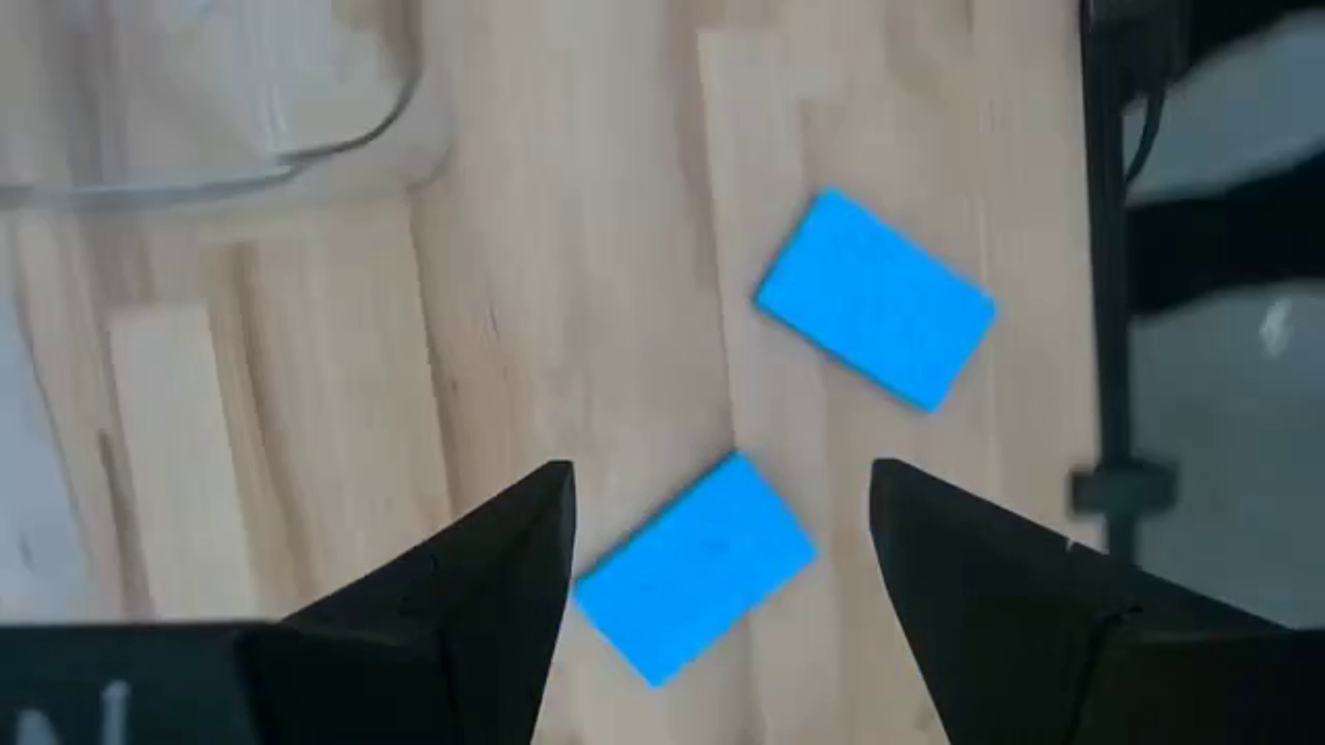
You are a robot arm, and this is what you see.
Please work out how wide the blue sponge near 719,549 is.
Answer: About 6.4 cm.
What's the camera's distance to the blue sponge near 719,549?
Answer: I'd estimate 31.6 cm.
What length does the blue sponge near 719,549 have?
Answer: Around 10.2 cm long.
